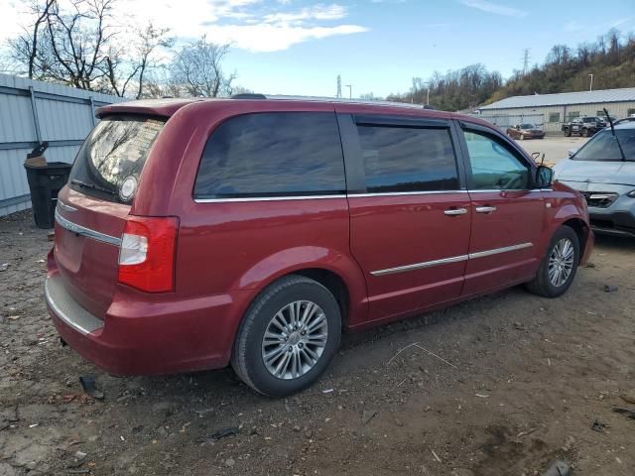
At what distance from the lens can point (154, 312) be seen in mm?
2551

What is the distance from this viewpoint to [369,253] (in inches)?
132

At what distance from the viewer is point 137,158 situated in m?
2.77

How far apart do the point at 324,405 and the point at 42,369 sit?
6.62 ft

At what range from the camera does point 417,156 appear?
3697mm

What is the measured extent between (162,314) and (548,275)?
12.8ft

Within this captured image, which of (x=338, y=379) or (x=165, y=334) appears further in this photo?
(x=338, y=379)

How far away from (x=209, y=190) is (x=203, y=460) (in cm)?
142

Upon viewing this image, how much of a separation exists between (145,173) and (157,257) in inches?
18.1

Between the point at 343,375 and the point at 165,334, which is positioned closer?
the point at 165,334

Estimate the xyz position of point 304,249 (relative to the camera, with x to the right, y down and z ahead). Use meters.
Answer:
(-0.08, 0.07, 3.01)

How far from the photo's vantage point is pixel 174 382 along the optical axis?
3359 mm

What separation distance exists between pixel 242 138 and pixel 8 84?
8.61 metres

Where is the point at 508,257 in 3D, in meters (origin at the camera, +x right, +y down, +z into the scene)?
(1.69, 0.17, 4.43)

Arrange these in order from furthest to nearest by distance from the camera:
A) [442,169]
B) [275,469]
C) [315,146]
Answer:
[442,169] → [315,146] → [275,469]

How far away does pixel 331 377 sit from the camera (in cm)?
345

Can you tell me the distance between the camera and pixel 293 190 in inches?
118

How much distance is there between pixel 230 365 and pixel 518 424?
1.83 meters

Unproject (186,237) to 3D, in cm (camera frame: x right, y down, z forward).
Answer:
(-67, 0, 256)

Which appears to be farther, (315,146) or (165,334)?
(315,146)

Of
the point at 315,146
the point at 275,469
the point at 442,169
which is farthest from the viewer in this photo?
the point at 442,169

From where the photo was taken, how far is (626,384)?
341cm

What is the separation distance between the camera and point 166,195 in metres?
2.54
